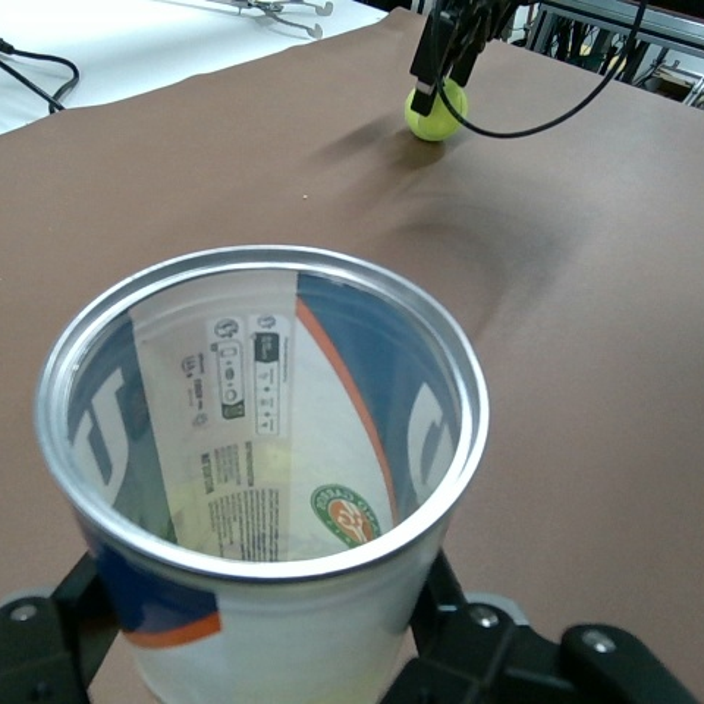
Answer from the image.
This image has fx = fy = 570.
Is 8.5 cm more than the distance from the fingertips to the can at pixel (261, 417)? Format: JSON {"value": true}
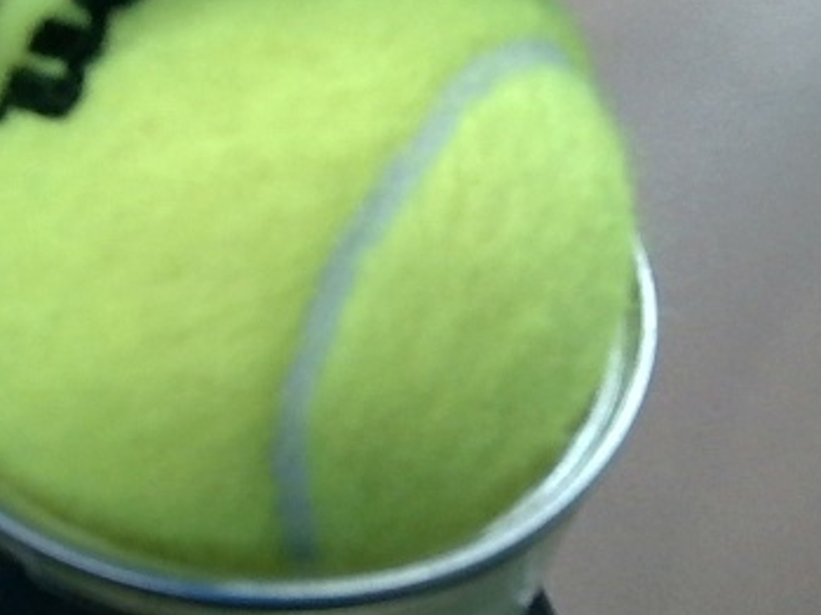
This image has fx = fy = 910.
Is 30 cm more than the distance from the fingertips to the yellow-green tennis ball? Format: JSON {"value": true}
